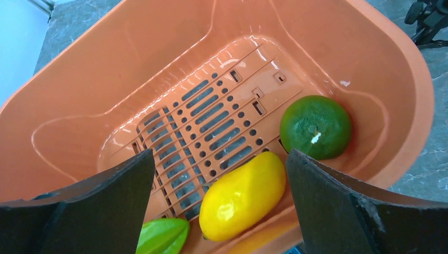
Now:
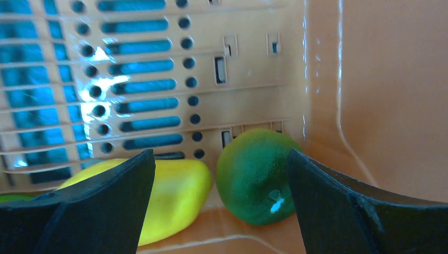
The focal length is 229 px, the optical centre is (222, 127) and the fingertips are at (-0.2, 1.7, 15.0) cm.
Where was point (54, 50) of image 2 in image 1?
[179, 142]
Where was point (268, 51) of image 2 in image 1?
[278, 82]
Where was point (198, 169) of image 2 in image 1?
[269, 156]
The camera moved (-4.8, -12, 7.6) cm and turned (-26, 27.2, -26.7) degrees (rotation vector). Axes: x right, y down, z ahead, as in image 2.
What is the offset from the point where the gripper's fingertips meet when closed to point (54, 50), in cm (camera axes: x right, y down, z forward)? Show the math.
In image 1: (179, 142)
Lens distortion: small
Corrected for the turn = (179, 142) rotated by (26, -27.2, 26.7) degrees = (60, -38)
Disparity in y = -38 − 50 = -88 px
Pixels from centre = -38 − 127 = -165 px
Depth = (focal length × move down − pixels from centre × move ahead) / disparity = (229 × (-12) − (-165) × 7.6) / (-88) = (-2748 − (-1254)) / (-88) = -1494 / (-88) = 17.0 cm
Right of the camera ≈ -12.6 cm
Down from the camera ≈ -5.8 cm
From the fingertips = (right, down, depth) − fingertips = (-12.6, -5.8, 17.0) − (-0.2, 1.7, 15.0) = (-12.4, -7.5, 2.0) cm
If I closed now, would that point be between the fingertips? no
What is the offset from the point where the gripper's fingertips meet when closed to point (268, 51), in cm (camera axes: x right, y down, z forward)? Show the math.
In image 1: (278, 82)
Lens distortion: small
Corrected for the turn = (278, 82) rotated by (26, -27.2, 26.7) degrees = (214, -30)
Disparity in y = -30 − 51 = -81 px
Pixels from centre = -30 − 127 = -157 px
Depth = (focal length × move down − pixels from centre × move ahead) / disparity = (229 × (-12) − (-157) × 7.6) / (-81) = (-2748 − (-1193.2)) / (-81) = -1554.8 / (-81) = 19.2 cm
Right of the camera = (x − centre x) × depth / focal length = (268 − 222) × 19.2 / 229 = 3.9 cm
Down from the camera = (y − centre y) × depth / focal length = (51 − 127) × 19.2 / 229 = -6.4 cm
From the fingertips = (right, down, depth) − fingertips = (3.9, -6.4, 19.2) − (-0.2, 1.7, 15.0) = (4.1, -8.1, 4.2) cm
If I closed now, would that point be between the fingertips? no
